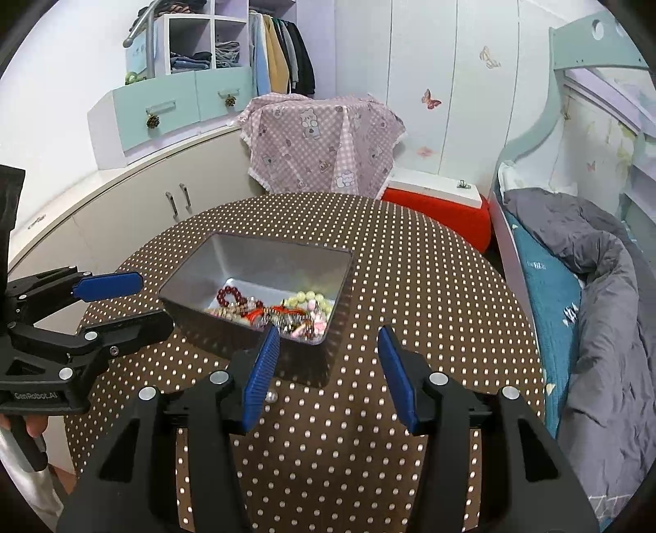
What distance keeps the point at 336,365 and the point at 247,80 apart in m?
1.29

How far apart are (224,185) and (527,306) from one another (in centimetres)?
122.9

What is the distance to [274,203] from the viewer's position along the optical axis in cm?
42.2

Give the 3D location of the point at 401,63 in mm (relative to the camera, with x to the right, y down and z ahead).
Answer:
(445, -1218, 1097)

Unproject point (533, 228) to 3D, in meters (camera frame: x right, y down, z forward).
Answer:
(0.927, -0.174, 0.847)

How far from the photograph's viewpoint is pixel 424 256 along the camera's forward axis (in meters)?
0.31

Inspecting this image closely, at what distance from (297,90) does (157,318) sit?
1.50 m

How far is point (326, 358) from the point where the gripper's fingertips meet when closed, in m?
0.04

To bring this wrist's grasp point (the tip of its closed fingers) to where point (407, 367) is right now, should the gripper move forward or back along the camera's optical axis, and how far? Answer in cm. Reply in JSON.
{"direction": "back", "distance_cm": 4.6}

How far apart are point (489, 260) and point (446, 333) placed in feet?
4.71

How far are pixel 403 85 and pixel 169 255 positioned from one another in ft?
5.09

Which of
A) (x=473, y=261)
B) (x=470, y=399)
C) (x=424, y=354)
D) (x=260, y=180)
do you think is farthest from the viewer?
(x=260, y=180)

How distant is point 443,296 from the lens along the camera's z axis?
256 millimetres

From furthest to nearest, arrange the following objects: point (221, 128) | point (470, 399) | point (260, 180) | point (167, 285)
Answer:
point (260, 180) > point (221, 128) > point (167, 285) > point (470, 399)

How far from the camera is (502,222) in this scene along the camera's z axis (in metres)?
1.06

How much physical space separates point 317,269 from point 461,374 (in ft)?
0.53

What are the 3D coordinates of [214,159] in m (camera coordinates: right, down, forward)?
(-0.448, -0.428, 0.871)

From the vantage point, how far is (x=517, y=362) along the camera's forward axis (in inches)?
7.20

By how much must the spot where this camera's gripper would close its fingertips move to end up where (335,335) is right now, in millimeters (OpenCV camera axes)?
(5, 14, 52)

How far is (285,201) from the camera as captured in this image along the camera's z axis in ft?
1.39

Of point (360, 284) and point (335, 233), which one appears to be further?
point (335, 233)

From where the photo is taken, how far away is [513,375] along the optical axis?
0.568ft

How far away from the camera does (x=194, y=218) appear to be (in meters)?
0.40

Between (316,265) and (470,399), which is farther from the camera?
(316,265)

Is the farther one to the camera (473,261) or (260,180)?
(260,180)

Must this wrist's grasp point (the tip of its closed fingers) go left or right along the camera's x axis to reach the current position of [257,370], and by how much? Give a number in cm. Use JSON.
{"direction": "left", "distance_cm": 2.6}

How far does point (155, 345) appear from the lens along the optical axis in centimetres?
20.4
